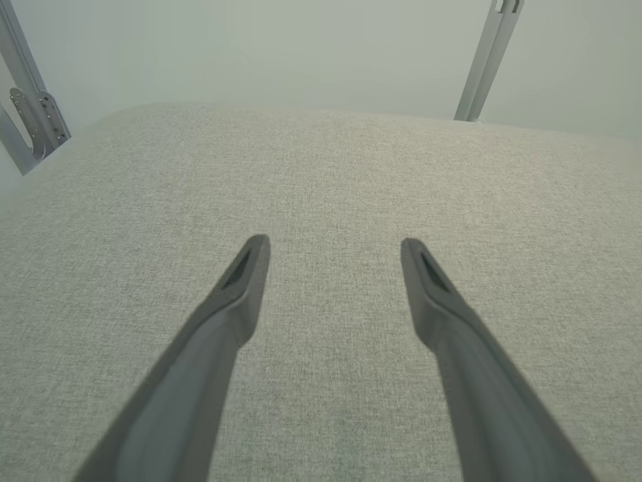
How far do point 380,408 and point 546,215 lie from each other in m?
0.23

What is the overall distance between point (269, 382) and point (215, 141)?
0.854 feet

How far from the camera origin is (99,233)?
0.24 m

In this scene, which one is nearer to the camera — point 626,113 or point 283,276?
point 283,276

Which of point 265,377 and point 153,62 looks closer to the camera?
point 265,377

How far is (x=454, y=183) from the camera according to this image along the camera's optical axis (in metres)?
0.30

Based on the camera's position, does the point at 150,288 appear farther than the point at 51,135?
No

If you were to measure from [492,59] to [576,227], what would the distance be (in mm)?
538

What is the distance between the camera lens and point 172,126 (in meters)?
0.37

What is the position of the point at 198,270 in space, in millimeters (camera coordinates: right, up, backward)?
(-83, -20, -222)

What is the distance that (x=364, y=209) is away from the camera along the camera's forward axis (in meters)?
0.27

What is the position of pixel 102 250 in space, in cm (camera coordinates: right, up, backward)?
(-15.6, -0.7, -23.2)

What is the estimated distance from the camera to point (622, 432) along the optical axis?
17.3cm

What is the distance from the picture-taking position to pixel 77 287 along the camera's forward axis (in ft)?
0.69

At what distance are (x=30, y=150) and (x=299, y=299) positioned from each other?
0.82 metres

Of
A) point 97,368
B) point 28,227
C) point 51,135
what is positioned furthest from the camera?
point 51,135

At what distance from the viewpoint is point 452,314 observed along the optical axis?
2.92 inches

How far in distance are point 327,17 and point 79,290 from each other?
2.052 feet

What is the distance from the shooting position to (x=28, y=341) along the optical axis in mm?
185

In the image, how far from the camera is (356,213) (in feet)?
0.88

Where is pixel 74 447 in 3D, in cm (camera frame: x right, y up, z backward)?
(-11.9, -10.0, -15.4)

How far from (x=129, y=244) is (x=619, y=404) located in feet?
1.08

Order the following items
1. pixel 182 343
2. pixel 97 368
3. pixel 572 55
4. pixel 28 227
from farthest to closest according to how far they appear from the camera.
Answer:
pixel 572 55 > pixel 28 227 > pixel 97 368 > pixel 182 343
